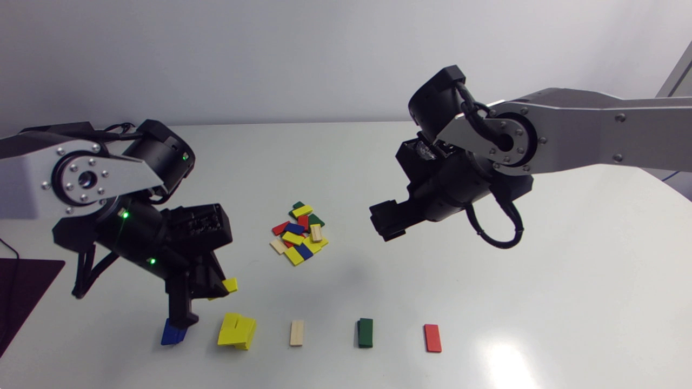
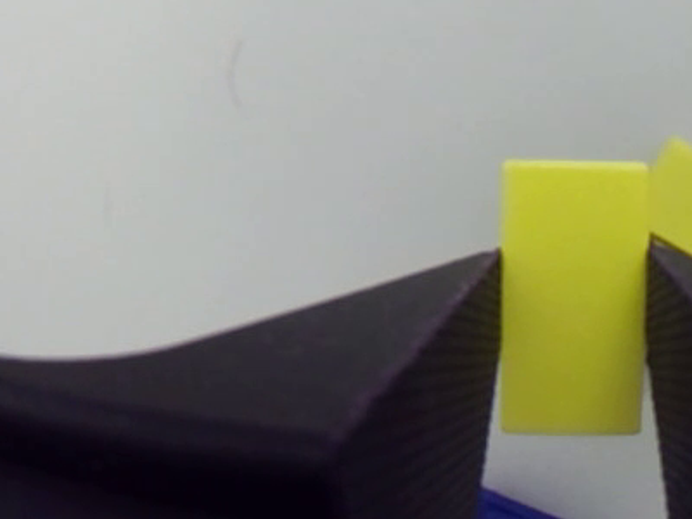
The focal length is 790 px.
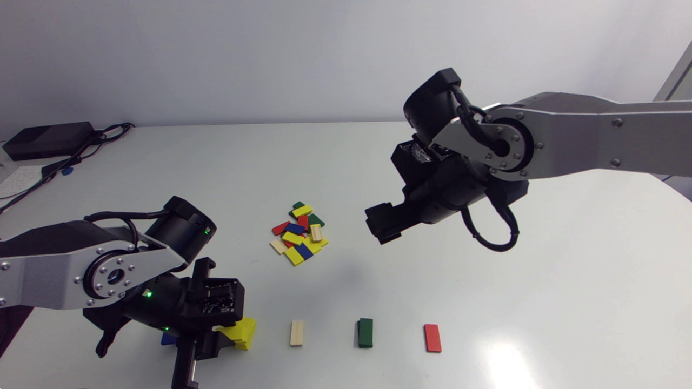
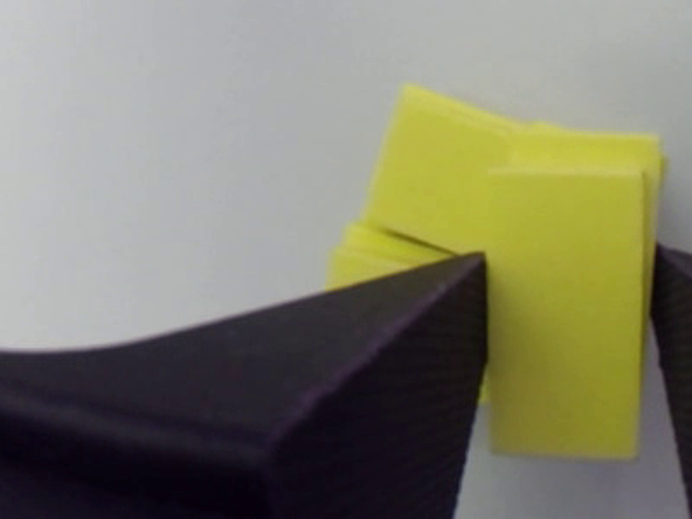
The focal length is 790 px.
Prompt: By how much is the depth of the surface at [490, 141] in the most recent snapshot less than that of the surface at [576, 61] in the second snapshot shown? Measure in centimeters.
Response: 7.6cm

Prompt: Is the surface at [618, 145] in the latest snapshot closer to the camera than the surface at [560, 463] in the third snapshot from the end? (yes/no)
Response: yes

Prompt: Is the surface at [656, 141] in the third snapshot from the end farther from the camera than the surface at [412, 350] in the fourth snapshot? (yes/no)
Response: yes

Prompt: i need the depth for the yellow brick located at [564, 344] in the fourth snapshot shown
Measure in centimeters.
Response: about 11.9cm

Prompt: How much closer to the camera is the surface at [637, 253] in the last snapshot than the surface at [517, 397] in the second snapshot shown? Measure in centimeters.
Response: 2.2cm

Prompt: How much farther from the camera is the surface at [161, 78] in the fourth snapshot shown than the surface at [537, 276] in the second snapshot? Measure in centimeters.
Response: 3.7cm

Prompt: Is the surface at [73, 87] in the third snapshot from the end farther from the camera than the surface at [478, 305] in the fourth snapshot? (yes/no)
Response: yes

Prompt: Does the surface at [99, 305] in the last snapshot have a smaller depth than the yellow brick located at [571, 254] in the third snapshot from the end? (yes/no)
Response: no

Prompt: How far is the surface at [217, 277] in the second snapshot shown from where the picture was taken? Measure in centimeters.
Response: about 24.5cm

